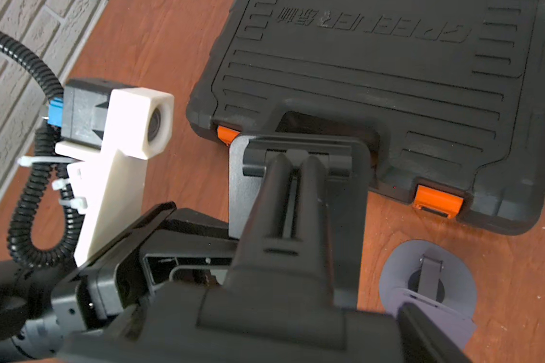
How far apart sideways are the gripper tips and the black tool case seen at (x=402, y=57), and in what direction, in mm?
right 129
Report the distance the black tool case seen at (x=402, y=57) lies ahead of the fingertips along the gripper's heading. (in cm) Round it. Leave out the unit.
27
